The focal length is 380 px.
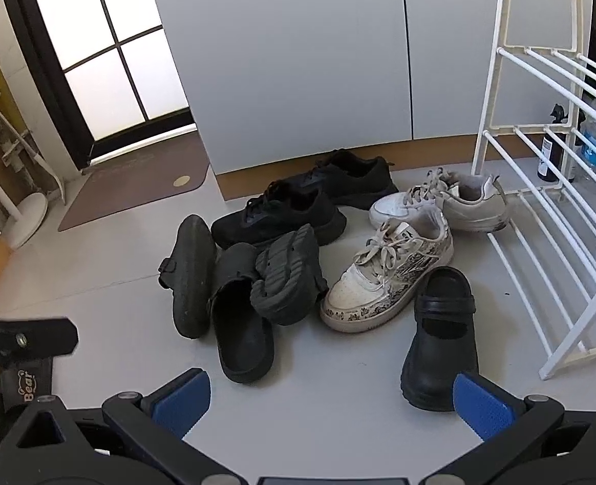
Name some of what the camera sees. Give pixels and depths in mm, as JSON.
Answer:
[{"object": "fan stand", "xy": [27, 223], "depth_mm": 1232}, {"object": "overturned black shoe", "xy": [286, 277], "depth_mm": 615}, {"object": "black strap shoe", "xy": [440, 334], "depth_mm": 529}]

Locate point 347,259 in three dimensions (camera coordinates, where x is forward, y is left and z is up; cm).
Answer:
(75.0, -9.7, -3.3)

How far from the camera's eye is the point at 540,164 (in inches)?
31.31

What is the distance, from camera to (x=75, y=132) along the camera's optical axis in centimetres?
133.0

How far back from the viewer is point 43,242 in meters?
1.197

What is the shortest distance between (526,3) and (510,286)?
62.4cm

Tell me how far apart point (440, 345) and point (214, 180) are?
813mm

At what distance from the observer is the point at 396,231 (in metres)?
0.652

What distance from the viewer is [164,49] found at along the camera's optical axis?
119.9 cm

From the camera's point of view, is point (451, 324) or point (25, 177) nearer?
point (451, 324)

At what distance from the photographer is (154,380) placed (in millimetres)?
664

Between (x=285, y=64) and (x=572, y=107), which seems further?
(x=285, y=64)

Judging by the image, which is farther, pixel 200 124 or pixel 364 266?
pixel 200 124

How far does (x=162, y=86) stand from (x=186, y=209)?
585 mm

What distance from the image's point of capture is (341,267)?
73.9cm

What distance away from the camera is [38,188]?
135.8 cm

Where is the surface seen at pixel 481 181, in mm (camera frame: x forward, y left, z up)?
(665, -342, 123)

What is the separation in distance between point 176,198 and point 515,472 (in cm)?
113.4
